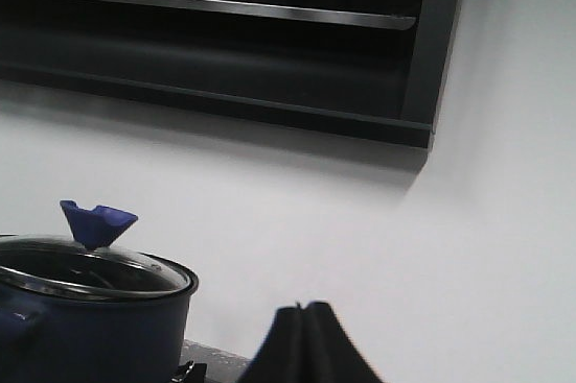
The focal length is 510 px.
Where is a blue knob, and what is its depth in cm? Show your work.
Position in the image: (97, 221)
Edge pixels: (93, 249), (99, 205)
Size in the image = √((99 − 93)² + (249 − 205)²) = 44 px
Physical size ≈ 3.7 cm
Distance = focal length × physical size ÷ size in the image = 510 × 3.7 ÷ 44 = 42.9 cm
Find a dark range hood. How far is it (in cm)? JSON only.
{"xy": [210, 37], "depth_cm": 65.3}
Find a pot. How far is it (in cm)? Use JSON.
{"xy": [78, 333], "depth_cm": 35.7}
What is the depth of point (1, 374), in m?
0.361
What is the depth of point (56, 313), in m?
0.352
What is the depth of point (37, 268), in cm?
38.5
